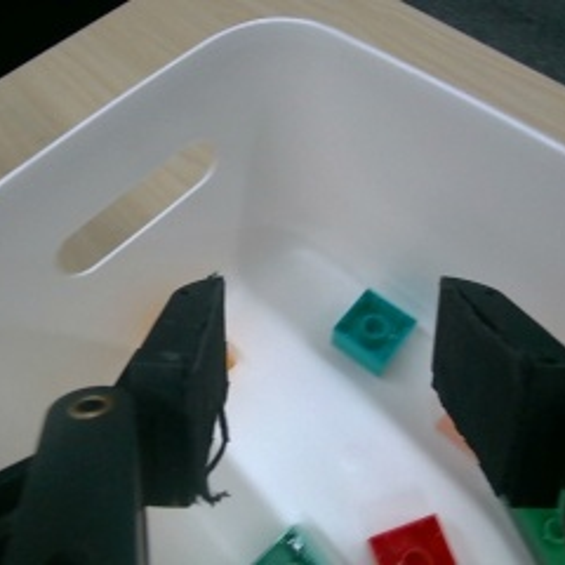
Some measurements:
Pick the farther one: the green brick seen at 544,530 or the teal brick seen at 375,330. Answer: teal brick
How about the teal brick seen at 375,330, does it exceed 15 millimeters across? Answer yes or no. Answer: yes
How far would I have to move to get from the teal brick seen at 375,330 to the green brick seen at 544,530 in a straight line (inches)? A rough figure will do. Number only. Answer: 4
